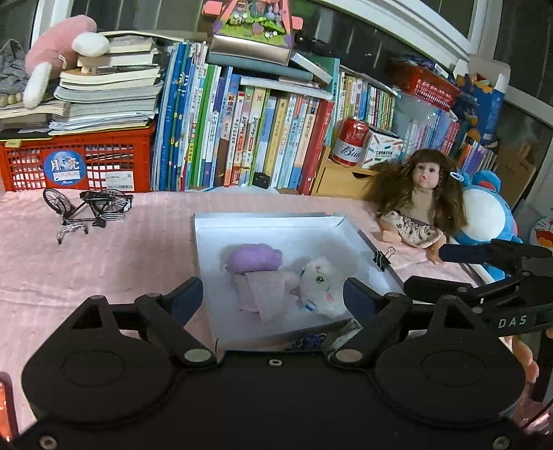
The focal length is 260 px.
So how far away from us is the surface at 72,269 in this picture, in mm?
278 mm
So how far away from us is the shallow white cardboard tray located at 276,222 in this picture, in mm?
466 mm
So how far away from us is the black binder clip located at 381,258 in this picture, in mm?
413 mm
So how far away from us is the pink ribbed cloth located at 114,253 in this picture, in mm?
328 mm
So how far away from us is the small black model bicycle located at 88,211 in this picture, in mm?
372 mm
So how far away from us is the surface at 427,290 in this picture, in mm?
163 mm
